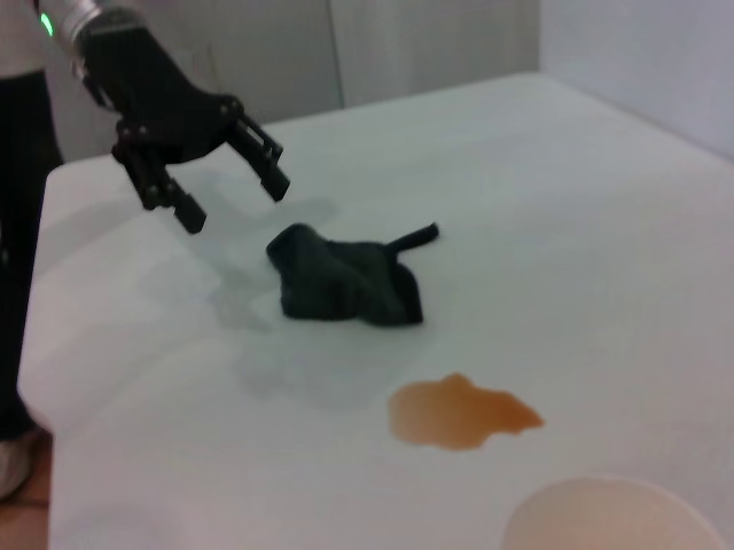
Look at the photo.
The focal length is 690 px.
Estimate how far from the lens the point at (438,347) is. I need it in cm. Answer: Roughly 43.6 cm.
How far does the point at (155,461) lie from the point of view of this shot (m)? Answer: It's roughly 0.377 m from the lens.
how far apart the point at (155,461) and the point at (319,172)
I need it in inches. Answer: The distance is about 14.2 in.
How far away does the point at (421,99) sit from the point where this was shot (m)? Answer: About 0.814 m.
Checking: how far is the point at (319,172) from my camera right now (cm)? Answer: 66.9 cm, roughly.
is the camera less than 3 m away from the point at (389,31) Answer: Yes
